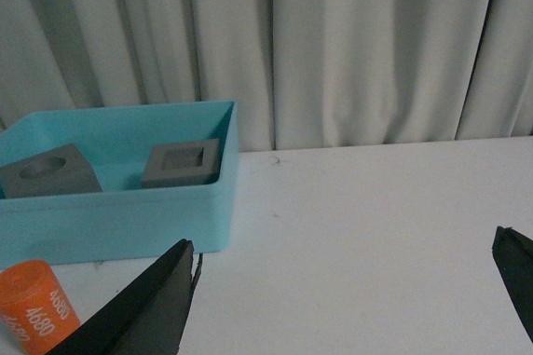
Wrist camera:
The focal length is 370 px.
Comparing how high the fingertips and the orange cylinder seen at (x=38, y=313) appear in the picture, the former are higher.
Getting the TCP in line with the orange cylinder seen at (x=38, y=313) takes 226 mm to the left and 197 mm down.
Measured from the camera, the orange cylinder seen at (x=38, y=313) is 308 mm away.
